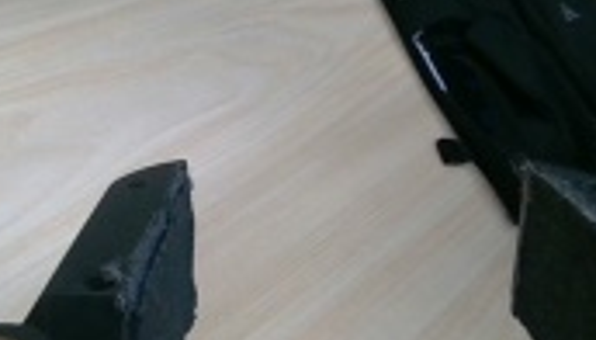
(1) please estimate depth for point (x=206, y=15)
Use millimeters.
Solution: 340 millimetres
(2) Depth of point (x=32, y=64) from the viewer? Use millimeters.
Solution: 285 millimetres
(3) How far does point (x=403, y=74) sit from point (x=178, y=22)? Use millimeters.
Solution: 118 millimetres
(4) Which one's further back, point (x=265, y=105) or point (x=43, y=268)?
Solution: point (x=265, y=105)
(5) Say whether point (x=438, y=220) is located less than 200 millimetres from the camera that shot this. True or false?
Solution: false
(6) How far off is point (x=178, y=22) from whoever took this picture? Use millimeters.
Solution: 330 millimetres
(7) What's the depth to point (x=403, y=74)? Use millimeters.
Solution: 379 millimetres
